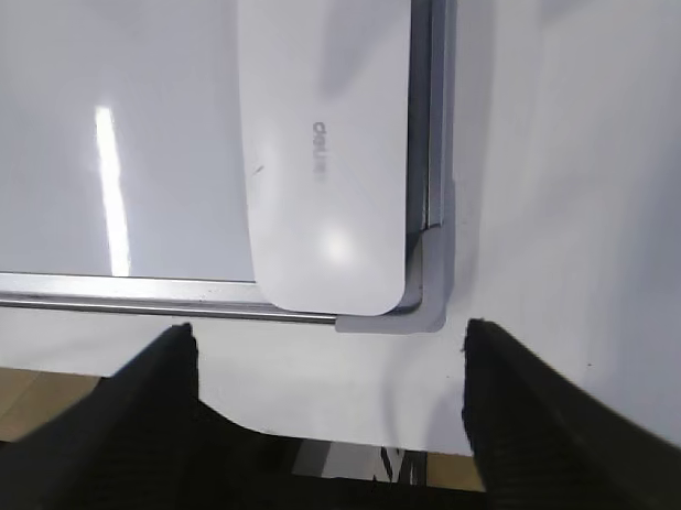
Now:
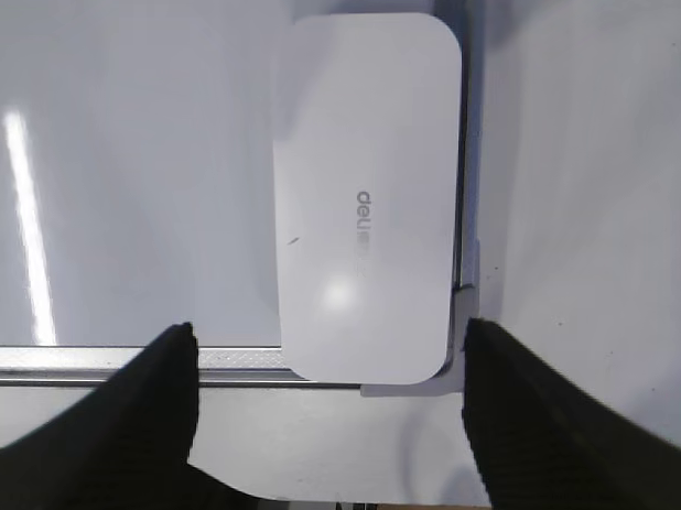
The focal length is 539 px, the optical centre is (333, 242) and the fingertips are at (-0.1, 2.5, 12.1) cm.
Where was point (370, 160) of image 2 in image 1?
[325, 92]
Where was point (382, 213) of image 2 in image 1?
[338, 143]
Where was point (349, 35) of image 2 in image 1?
out of view
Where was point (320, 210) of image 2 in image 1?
[281, 141]
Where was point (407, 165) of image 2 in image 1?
[358, 97]
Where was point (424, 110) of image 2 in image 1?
[375, 45]
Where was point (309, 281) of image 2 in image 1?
[274, 211]
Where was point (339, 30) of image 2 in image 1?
out of view
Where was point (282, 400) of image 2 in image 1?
[268, 333]
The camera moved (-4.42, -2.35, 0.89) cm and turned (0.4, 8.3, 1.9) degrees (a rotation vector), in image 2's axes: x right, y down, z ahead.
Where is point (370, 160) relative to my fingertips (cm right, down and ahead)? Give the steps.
Same point in image 1: (325, 92)
Lens distortion: small
Without the rotation = (325, 92) rotated by (-0.4, -8.3, -1.9) degrees = (241, 96)
Shift in x = 241 - 370 = -129 px
Pixels from centre = 241 - 333 = -92 px
Depth = (focal length × move right - pixels from centre × move ahead) / shift = (539 × (-4.42) - (-92) × 0.89) / (-129) = (-2382.38 - (-81.88)) / (-129) = -2300.5 / (-129) = 17.8 cm
Right of the camera = (x - centre x) × depth / focal length = (370 - 333) × 17.8 / 539 = 1.2 cm
Down from the camera = (y - centre y) × depth / focal length = (160 - 242) × 17.8 / 539 = -2.7 cm
From the fingertips = (right, down, depth) - fingertips = (1.2, -2.7, 17.8) - (-0.1, 2.5, 12.1) = (1.3, -5.2, 5.7) cm
Would closing now pinch that exact spot? no
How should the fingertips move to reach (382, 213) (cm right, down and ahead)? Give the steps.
Same point in image 1: (338, 143)
Lens distortion: small
Without the rotation = (338, 143) rotated by (-0.4, -8.3, -1.9) degrees = (256, 147)
Shift in x = 256 - 382 = -126 px
Pixels from centre = 256 - 333 = -77 px
Depth = (focal length × move right - pixels from centre × move ahead) / shift = (539 × (-4.42) - (-77) × 0.89) / (-126) = (-2382.38 - (-68.53)) / (-126) = -2313.85 / (-126) = 18.4 cm
Right of the camera = (x - centre x) × depth / focal length = (382 - 333) × 18.4 / 539 = 1.7 cm
Down from the camera = (y - centre y) × depth / focal length = (213 - 242) × 18.4 / 539 = -1.0 cm
From the fingertips = (right, down, depth) - fingertips = (1.7, -1.0, 18.4) - (-0.1, 2.5, 12.1) = (1.8, -3.5, 6.3) cm
Would closing now pinch that exact spot? no
